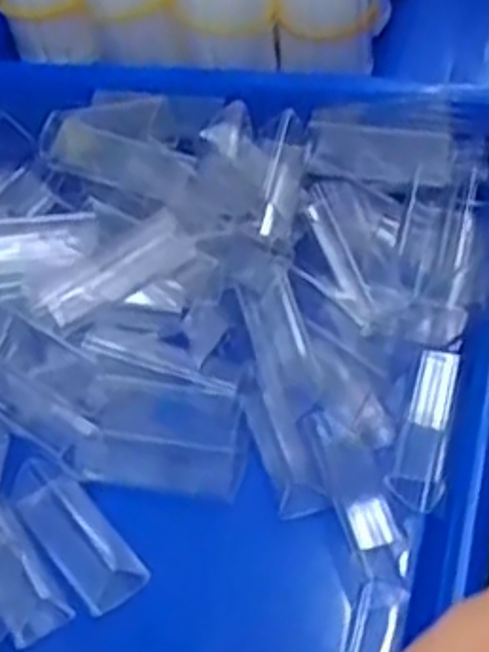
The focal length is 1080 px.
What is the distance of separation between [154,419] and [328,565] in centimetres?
7.6

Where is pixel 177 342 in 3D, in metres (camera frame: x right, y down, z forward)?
(-0.023, 0.006, 0.378)

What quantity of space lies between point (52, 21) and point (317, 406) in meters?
0.232

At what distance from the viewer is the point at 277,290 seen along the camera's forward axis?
370 mm

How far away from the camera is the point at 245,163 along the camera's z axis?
1.353 feet

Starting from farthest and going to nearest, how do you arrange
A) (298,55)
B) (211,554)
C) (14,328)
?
(298,55) → (14,328) → (211,554)

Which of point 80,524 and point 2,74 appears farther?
point 2,74

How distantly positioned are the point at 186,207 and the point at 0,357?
0.301 ft

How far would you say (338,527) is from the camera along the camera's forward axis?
33.8 centimetres

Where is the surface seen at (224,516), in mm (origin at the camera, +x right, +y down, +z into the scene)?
(-6, 61, 345)

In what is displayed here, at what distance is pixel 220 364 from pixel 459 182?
120 millimetres

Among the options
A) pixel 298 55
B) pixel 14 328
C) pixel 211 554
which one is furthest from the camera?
pixel 298 55

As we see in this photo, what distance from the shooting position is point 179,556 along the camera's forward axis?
1.108ft

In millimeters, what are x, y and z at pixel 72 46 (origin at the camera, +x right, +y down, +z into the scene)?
(-76, -124, 488)

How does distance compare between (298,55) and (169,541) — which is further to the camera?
(298,55)

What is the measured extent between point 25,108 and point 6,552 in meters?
0.209

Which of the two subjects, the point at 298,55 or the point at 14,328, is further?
the point at 298,55

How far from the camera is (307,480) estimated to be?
1.135ft

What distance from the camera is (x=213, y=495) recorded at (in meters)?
0.348

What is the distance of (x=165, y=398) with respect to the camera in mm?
365

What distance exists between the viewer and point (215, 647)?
1.037 ft

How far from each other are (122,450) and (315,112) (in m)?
0.155

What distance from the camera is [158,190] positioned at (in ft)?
1.377
